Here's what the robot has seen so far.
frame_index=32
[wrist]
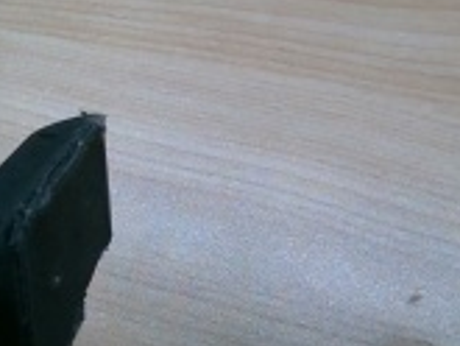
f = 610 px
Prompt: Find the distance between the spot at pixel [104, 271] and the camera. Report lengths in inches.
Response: 5.2

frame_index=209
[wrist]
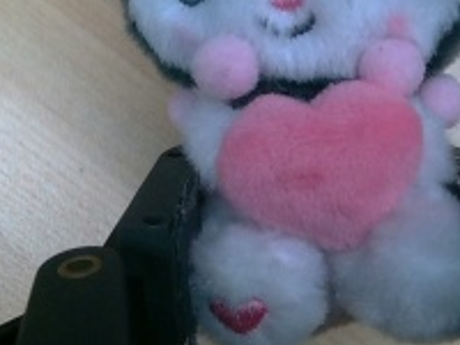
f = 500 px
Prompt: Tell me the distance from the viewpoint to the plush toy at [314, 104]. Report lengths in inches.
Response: 2.6

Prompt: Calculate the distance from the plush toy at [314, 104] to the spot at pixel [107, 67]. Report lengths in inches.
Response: 3.8

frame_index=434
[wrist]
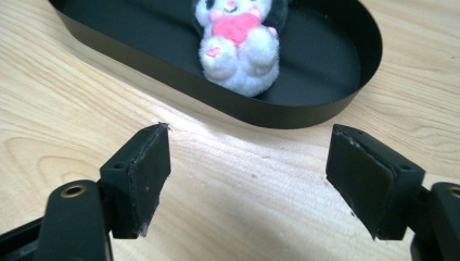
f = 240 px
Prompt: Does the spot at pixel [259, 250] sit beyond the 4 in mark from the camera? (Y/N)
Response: Y.

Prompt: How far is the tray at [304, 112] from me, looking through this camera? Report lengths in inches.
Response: 6.0

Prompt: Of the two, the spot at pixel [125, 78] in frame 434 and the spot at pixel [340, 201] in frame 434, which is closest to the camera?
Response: spot at pixel [340, 201] in frame 434

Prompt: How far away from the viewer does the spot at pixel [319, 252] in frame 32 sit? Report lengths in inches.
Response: 5.2

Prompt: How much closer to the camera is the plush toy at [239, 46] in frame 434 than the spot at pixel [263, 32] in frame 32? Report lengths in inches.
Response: 0.9

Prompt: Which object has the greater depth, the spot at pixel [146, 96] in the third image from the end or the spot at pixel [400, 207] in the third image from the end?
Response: spot at pixel [146, 96] in the third image from the end

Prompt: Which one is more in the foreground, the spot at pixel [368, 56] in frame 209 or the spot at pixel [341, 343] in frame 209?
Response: spot at pixel [368, 56] in frame 209

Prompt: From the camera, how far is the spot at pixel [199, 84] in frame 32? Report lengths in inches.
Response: 6.3

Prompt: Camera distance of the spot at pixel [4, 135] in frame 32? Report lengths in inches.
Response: 6.1

